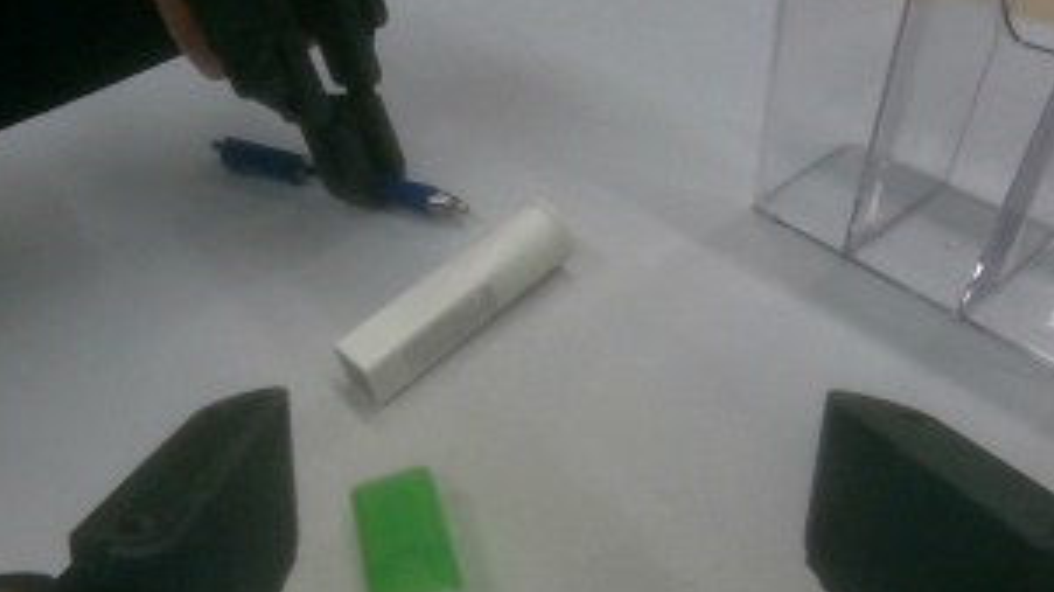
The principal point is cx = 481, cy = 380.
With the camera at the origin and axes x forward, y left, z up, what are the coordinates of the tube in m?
0.251, 0.011, 0.018
